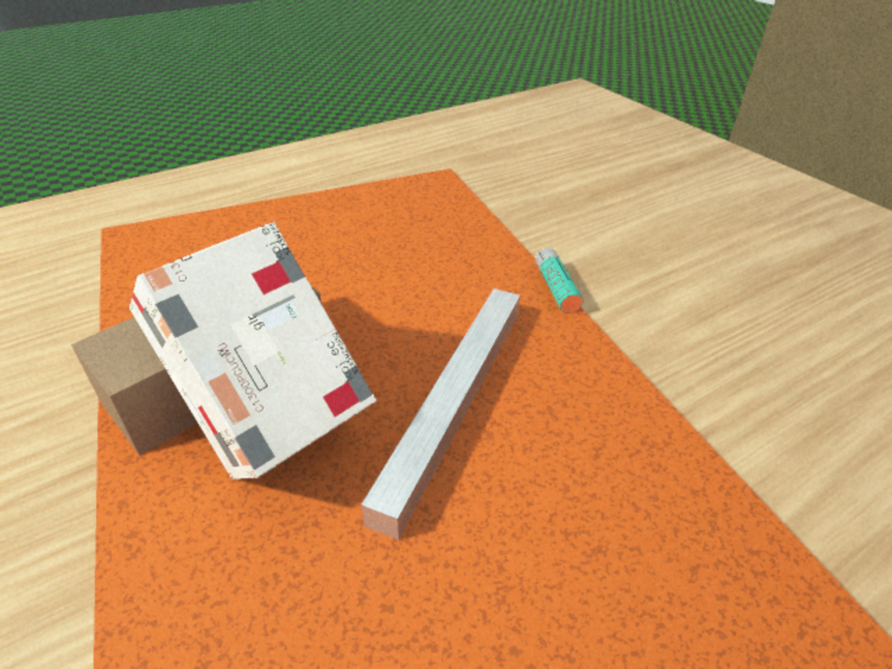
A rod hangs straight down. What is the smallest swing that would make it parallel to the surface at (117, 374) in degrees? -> 90
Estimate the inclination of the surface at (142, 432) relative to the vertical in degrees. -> 0
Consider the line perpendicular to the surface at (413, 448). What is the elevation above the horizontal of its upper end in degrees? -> 90
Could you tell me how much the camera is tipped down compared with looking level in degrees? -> 41
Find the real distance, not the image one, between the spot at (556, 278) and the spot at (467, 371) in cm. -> 10.0
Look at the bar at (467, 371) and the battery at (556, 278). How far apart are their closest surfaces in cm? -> 2.4
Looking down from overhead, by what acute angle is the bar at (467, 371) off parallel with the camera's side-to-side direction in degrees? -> 67
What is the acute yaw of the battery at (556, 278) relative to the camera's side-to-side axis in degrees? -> 80
